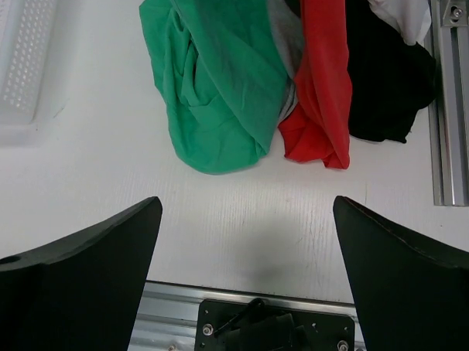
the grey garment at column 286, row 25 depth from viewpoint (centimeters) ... 28.7
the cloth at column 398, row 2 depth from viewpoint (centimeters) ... 30.5
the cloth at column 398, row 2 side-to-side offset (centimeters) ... 15.4 to the right
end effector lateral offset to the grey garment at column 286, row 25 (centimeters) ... 3.8 to the right
